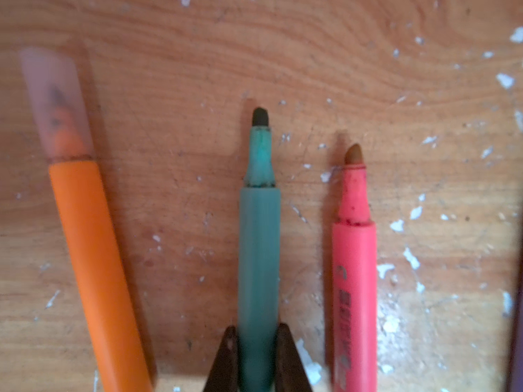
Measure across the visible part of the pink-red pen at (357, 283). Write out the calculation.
True size ≈ 1.5 cm
Opposite edges: (332, 283), (376, 283)
Size in pixels = 376 - 332 = 44 px
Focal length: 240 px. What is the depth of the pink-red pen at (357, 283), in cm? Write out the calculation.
Distance = focal length · true size / size in pixels = 240 · 1.5 / 44 = 8.2 cm
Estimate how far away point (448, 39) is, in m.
0.09
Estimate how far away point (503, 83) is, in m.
0.09
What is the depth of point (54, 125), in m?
0.08
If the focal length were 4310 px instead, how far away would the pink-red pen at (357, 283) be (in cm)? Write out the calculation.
Distance = focal length · true size / size in pixels = 4310 · 1.5 / 44 = 146.9 cm
